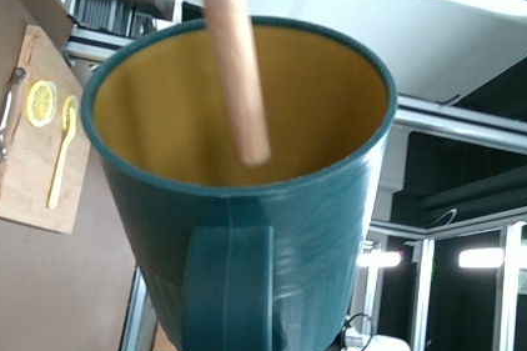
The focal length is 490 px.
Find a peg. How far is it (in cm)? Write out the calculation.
Location: (227, 28)
Endpoints: (210, 33), (252, 25)
Size in the image = √((252 - 210)² + (33 - 25)²) = 43 px
Actual size ≈ 1.1 cm
Depth = focal length · actual size / size in the image = 490 · 1.1 / 43 = 12.5 cm
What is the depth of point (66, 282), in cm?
97.9
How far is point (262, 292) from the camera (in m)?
0.096
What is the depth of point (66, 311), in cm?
101.8
